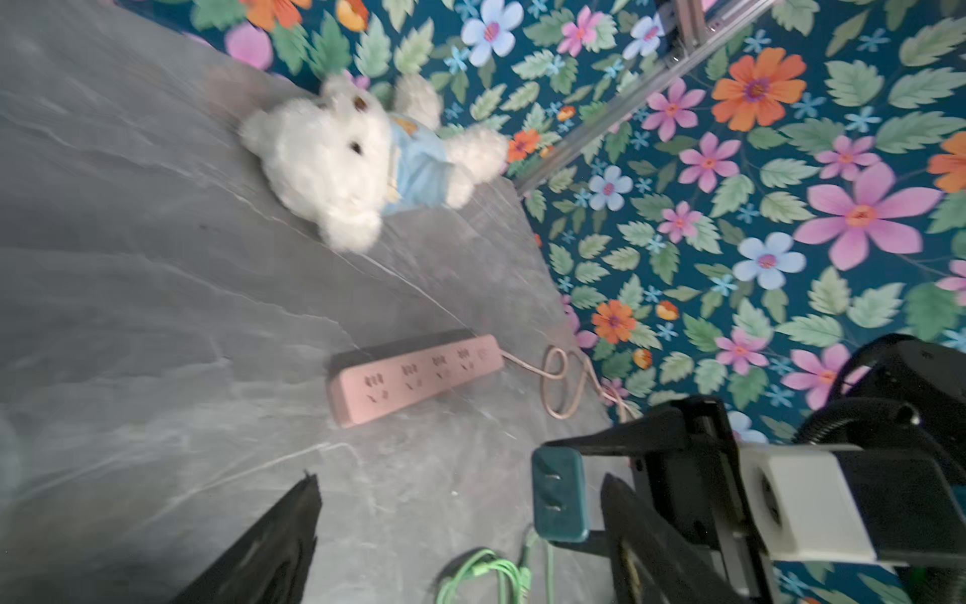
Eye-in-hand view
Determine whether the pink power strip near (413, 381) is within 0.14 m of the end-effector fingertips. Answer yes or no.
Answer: No.
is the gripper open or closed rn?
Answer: It's open, with a wide gap between the two dark fingers at the bottom edge.
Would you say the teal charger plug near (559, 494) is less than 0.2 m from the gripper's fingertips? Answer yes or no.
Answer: Yes.
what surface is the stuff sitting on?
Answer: A grey, marble-look surface with pale veins.
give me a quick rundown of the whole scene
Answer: A white teddy bear in a light blue outfit and a pink power strip with its cord are on a grey veined surface, with a floral wall behind. At the right, a black and white robotic arm or gripper is by a teal plug, with a green cable below it. Dark fingers of the camera's own gripper show at the bottom edge.
